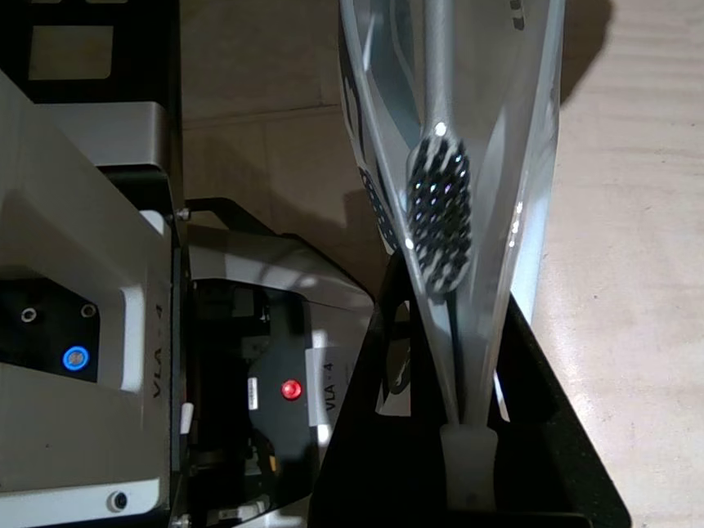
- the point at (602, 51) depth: 0.248 meters.
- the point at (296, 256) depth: 0.756 meters.
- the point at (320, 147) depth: 1.075 meters.
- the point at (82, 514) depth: 0.313 meters.
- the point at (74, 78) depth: 0.415 meters.
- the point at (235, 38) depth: 1.167 meters.
